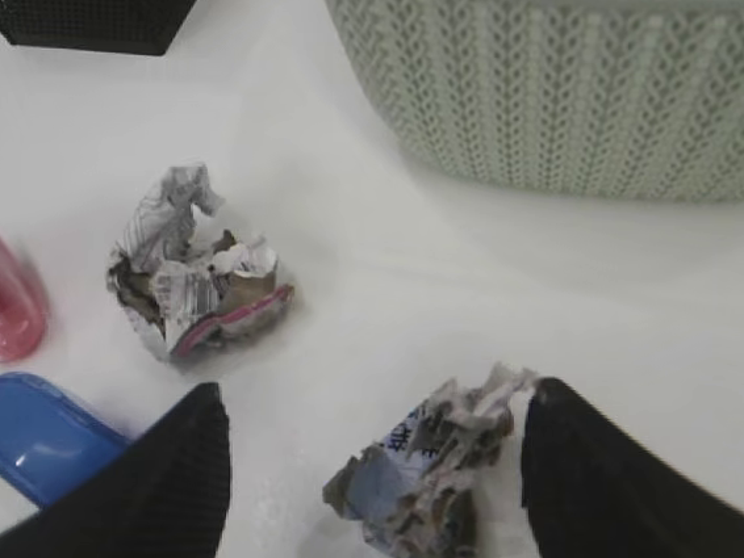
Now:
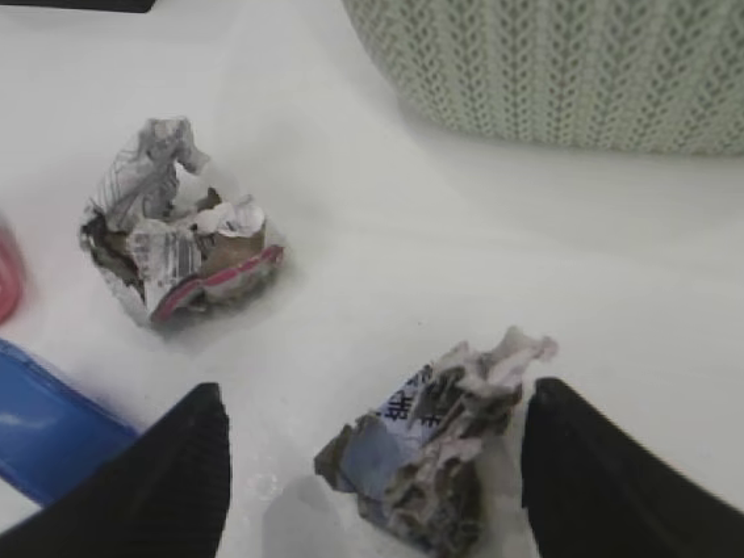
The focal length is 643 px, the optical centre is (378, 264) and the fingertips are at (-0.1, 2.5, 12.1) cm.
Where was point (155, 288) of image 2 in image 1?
[175, 325]
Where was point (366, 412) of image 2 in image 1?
[370, 444]
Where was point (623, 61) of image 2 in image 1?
[610, 108]
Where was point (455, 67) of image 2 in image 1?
[451, 111]
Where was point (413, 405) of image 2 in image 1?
[411, 437]
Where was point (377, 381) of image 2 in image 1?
[382, 415]
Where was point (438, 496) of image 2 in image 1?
[435, 524]
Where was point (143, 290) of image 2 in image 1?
[164, 328]
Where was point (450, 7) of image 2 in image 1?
[446, 57]
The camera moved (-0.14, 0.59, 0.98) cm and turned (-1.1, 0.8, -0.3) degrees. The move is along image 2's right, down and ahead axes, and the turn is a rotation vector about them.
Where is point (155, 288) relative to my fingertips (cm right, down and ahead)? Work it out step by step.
Same point in image 1: (175, 325)
Lens distortion: small
Without the rotation = (175, 325) rotated by (1.1, -0.8, 0.3) degrees = (165, 312)
Shift in y = 312 - 288 = 24 px
Pixels from centre = 312 - 264 = 48 px
Depth = (focal length × move down - pixels from centre × move ahead) / shift = (643 × 0.59 - 48 × 0.98) / 24 = (379.37 - 47.04) / 24 = 332.33 / 24 = 13.8 cm
Right of the camera = (x - centre x) × depth / focal length = (155 - 378) × 13.8 / 643 = -4.8 cm
Down from the camera = (y - centre y) × depth / focal length = (288 - 264) × 13.8 / 643 = 0.5 cm
From the fingertips = (right, down, depth) - fingertips = (-4.8, 0.5, 13.8) - (-0.1, 2.5, 12.1) = (-4.7, -2.0, 1.7) cm
Would closing now pinch that exact spot? no
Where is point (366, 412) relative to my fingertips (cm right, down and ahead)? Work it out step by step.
Same point in image 1: (370, 444)
Lens distortion: small, but the parallax is too slight for a reliable depth
Depth by eye ≈ 14.3 cm
Right of the camera = (x - centre x) × depth / focal length = (366 - 378) × 14.3 / 643 = -0.3 cm
Down from the camera = (y - centre y) × depth / focal length = (412 - 264) × 14.3 / 643 = 3.3 cm
From the fingertips = (right, down, depth) - fingertips = (-0.3, 3.3, 14.3) - (-0.1, 2.5, 12.1) = (-0.2, 0.8, 2.2) cm
Would closing now pinch that exact spot? no
